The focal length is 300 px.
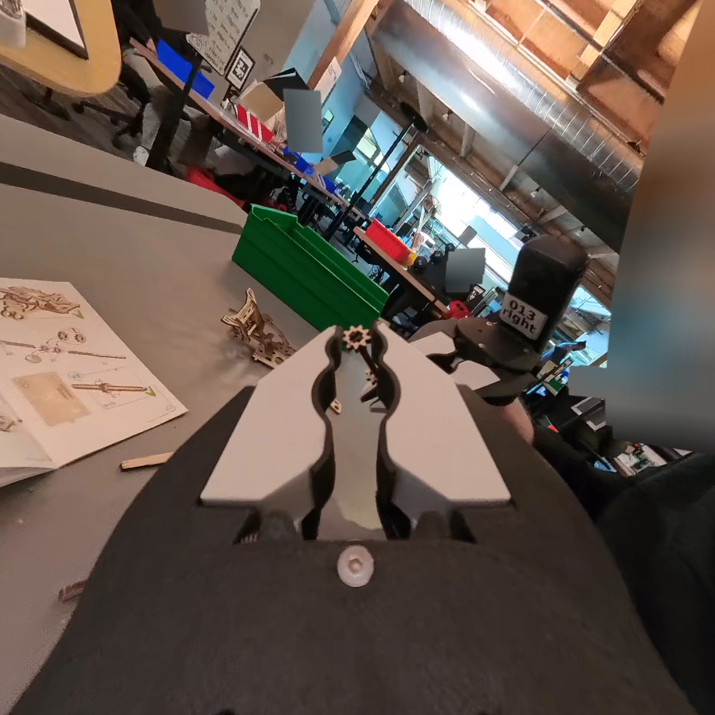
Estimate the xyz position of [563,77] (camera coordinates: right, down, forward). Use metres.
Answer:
(2.220, -3.024, 3.237)

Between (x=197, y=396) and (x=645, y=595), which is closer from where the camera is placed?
(x=645, y=595)

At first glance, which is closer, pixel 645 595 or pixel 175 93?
pixel 645 595

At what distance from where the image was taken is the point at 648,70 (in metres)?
2.802

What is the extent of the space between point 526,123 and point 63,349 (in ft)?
15.832

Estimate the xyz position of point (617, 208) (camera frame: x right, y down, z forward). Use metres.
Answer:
(3.015, -1.724, 3.477)

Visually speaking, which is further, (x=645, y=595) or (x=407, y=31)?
(x=407, y=31)

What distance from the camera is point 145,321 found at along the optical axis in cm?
30.0

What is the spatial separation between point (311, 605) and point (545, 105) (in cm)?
434.9

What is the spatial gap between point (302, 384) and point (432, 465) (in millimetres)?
46

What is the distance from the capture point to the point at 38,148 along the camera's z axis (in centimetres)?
40.2

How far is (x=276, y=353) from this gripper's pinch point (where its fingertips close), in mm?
260

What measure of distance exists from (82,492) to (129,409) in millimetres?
65

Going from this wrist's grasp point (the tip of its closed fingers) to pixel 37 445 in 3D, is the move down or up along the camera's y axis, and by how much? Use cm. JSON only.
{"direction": "down", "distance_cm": 6.7}

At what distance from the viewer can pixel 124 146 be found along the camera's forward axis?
2465mm

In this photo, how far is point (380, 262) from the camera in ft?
6.157

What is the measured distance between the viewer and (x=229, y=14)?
122.3 cm

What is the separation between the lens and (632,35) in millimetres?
2677

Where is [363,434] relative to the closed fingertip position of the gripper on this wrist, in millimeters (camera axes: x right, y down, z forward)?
(8, 119, 252)

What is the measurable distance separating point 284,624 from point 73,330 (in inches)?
11.81

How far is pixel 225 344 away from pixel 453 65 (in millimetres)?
4920

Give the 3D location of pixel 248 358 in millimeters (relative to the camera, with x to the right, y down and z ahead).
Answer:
(-132, 1, 364)

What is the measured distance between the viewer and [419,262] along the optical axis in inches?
72.74

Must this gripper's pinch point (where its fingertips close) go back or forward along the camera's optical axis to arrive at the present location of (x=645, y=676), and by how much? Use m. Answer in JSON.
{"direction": "back", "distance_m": 0.110}

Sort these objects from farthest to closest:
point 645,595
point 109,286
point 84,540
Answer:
point 109,286, point 645,595, point 84,540

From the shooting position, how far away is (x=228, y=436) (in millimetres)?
77

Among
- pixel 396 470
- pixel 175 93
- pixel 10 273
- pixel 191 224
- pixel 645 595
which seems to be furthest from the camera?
pixel 175 93
